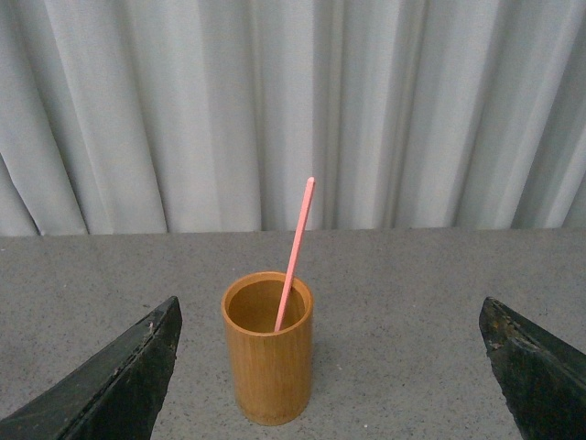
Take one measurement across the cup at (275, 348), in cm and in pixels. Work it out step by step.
True span ≈ 7.3 cm
Opposite edges: (228, 348), (311, 348)
Span in the image = 311 − 228 = 83 px
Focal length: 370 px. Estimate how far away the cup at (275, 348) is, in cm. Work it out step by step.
Depth = focal length × true span / span in the image = 370 × 7.3 / 83 = 32.5 cm
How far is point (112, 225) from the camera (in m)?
0.639
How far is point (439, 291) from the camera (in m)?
0.519
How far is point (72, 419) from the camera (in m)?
0.060
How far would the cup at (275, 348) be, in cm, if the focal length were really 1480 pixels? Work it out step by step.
Depth = focal length × true span / span in the image = 1480 × 7.3 / 83 = 130.2 cm
